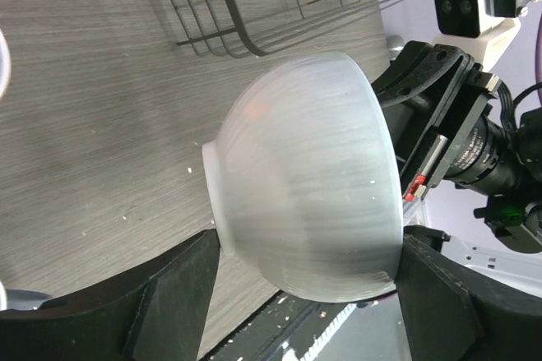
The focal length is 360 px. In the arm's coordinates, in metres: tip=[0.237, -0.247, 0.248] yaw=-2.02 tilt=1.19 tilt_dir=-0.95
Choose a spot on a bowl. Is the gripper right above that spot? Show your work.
Bowl: at (306, 173)
Where the gripper would land: (301, 234)
Gap right in the image ≈ -0.022 m
Gap up in the image ≈ 0.022 m
Image right, in the arm's axes = (cos(yaw), sin(yaw)) = (cos(-2.02), sin(-2.02)) = (-0.434, -0.901)
Image up, in the arm's axes = (-sin(yaw), cos(yaw)) = (0.901, -0.434)
Move = gap right · image right + gap up · image up = -0.022 · (-0.434, -0.901) + 0.022 · (0.901, -0.434) = (0.029, 0.010) m
Goal = tip + move = (0.237, -0.247) + (0.029, 0.010) = (0.266, -0.237) m
Length of the move = √(0.029² + 0.010²) = 0.031 m
Lined up (within 0.02 m)? 0.031 ≥ 0.02, so no
